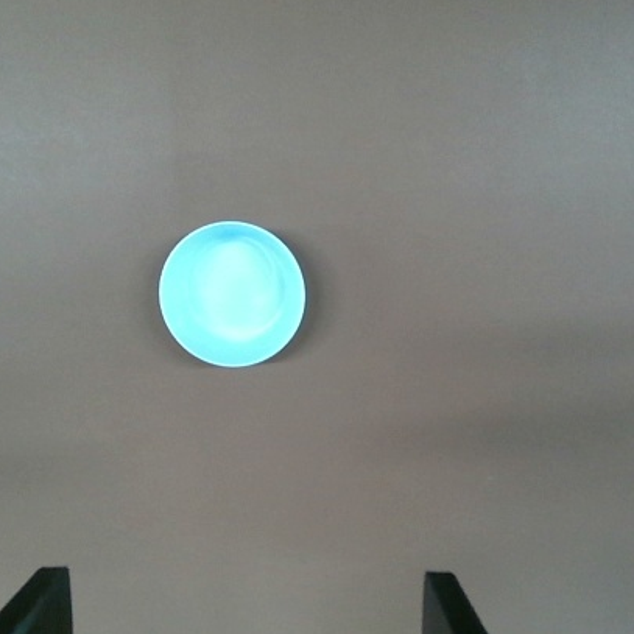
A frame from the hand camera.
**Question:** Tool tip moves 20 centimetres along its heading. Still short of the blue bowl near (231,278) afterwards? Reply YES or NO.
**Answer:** YES

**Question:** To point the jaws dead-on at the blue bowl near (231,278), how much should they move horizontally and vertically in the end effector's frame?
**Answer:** left by 3.9 centimetres, then up by 9.3 centimetres

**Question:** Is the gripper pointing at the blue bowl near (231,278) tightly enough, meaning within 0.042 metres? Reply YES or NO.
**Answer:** NO

